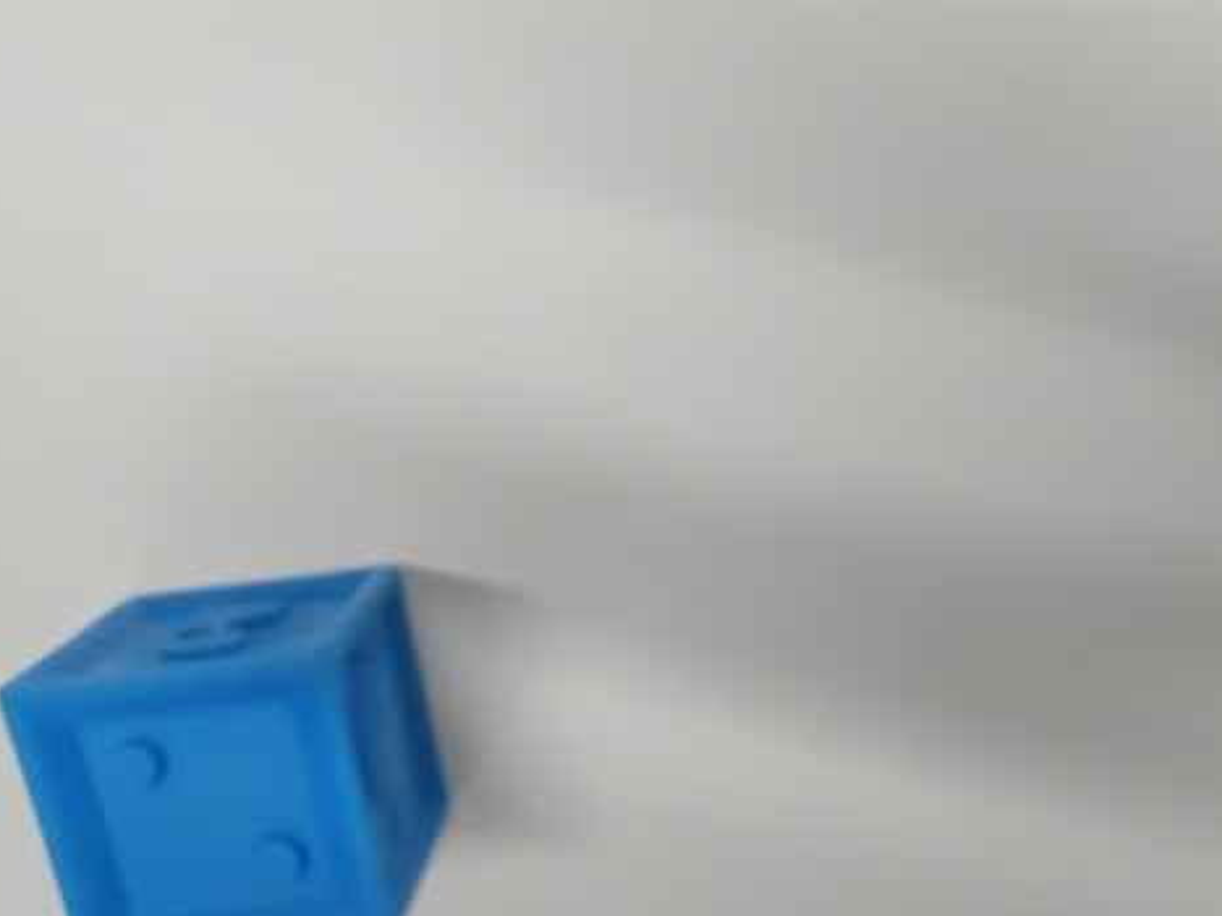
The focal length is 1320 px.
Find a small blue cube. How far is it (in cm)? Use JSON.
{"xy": [231, 765], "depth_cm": 20.5}
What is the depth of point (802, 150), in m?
0.230
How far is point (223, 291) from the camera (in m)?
0.238
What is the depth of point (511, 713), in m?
0.261
